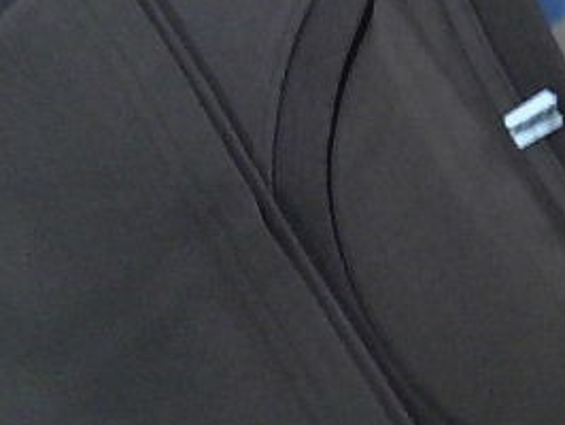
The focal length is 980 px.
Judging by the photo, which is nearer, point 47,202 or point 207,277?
point 207,277

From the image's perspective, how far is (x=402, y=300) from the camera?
0.852 feet

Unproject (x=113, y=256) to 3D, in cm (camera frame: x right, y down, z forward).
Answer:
(-4.9, 1.3, 30.2)

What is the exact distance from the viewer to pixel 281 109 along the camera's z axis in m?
0.28

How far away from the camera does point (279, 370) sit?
0.903ft

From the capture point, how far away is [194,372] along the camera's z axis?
0.29 meters

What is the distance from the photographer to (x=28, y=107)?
32.1 centimetres

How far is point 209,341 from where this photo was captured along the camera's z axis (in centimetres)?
28.7

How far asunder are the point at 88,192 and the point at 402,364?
11.1 centimetres

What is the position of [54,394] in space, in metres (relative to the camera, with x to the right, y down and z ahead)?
(-0.069, 0.056, 0.311)

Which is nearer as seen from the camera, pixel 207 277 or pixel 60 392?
pixel 207 277

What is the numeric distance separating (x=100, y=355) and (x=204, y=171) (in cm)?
6.5

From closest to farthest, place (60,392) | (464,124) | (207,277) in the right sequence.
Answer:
(464,124) < (207,277) < (60,392)

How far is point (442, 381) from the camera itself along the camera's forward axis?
0.830 ft

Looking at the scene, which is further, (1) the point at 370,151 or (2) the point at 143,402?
(2) the point at 143,402

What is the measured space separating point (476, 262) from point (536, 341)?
2.6cm

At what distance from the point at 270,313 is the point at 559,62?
0.10 metres

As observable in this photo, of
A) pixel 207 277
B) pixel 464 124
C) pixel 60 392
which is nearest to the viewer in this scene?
pixel 464 124

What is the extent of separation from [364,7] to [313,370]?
10.0 centimetres

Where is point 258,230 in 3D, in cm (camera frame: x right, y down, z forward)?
(-0.7, 0.5, 28.0)

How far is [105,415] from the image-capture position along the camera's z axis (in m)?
0.30

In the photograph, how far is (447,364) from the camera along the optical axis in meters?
0.25

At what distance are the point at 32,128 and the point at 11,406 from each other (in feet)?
0.28
